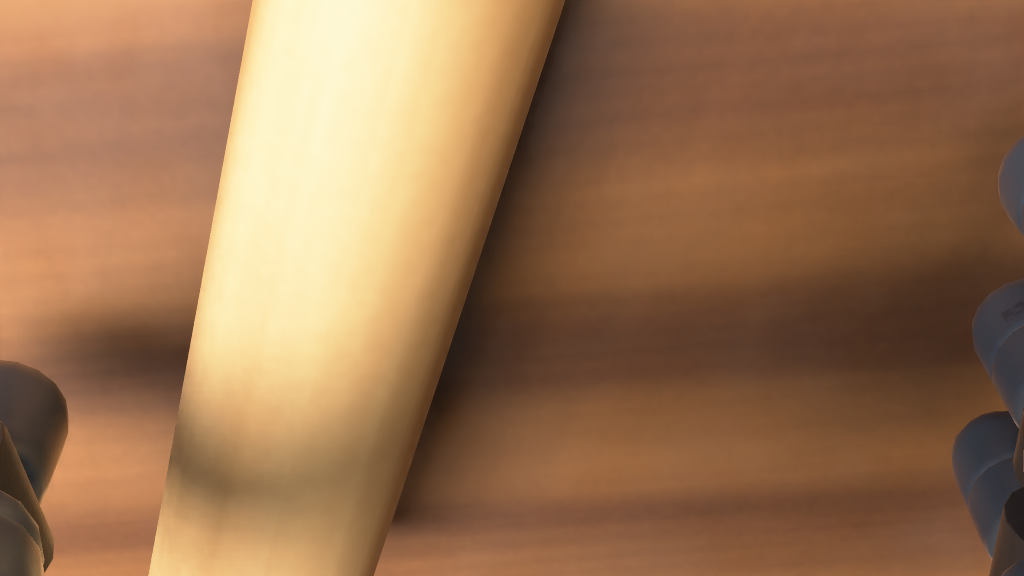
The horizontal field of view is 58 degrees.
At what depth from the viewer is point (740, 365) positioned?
159mm

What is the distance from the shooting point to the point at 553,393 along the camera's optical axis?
6.36 inches

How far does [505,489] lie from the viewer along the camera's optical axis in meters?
0.17

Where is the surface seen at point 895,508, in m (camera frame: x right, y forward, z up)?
(0.073, 0.174, -0.042)

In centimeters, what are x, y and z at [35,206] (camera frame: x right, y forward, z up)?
(-7.5, 14.4, 1.3)

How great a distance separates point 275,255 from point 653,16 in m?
0.06

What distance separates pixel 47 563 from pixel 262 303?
4.6 centimetres

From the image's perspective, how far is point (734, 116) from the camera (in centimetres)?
13.8

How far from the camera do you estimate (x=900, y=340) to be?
157mm

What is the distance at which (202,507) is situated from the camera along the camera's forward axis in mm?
131

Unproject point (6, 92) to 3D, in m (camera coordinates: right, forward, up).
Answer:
(-0.074, 0.136, 0.029)

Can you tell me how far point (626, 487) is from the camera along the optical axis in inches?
6.75

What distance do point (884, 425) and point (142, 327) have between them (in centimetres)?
13.0

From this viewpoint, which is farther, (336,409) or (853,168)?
(853,168)

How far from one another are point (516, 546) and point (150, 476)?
6.9 centimetres

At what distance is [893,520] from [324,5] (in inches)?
5.59

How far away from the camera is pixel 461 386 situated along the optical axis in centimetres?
16.1

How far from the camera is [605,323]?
0.15m

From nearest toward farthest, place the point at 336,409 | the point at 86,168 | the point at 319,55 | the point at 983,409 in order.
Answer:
the point at 319,55 < the point at 336,409 < the point at 86,168 < the point at 983,409

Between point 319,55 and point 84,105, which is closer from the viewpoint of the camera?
point 319,55

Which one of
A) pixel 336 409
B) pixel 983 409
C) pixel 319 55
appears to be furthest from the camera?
pixel 983 409

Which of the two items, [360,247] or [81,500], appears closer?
[360,247]

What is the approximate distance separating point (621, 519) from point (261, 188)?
3.93 inches
